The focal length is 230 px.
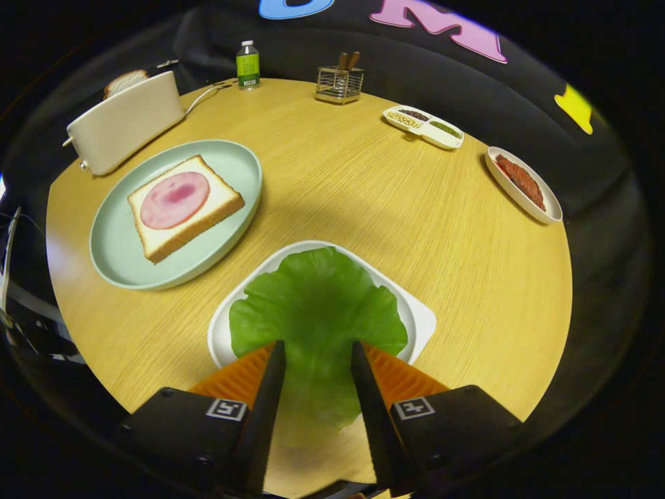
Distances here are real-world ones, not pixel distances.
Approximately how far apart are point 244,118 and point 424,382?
482 mm

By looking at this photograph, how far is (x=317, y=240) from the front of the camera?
206mm

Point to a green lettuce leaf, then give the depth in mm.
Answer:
(315, 305), 154 mm

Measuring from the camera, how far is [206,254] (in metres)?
0.175

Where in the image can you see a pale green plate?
[114, 256]

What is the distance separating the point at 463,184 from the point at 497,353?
0.259m

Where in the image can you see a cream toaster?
(125, 125)

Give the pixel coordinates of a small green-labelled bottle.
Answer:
(247, 66)

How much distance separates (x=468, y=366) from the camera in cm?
15.0

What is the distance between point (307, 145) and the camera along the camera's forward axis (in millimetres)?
290

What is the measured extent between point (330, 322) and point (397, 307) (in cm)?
5.5

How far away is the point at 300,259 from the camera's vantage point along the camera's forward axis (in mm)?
167

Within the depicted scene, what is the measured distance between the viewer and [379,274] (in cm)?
17.7

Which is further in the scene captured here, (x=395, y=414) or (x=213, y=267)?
(x=213, y=267)

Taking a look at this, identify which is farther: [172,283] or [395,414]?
[172,283]

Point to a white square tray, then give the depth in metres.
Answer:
[419, 319], 0.162 metres

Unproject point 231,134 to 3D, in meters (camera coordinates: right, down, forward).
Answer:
(-0.160, -0.216, 0.297)

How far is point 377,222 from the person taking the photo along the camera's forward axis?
0.226 metres

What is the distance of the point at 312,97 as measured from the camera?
16.38 inches

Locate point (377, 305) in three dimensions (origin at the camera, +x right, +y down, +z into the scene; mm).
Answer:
(33, 46, 157)

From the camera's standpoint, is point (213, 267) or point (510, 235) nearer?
point (213, 267)

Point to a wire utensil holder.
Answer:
(340, 83)

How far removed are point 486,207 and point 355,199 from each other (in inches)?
7.59
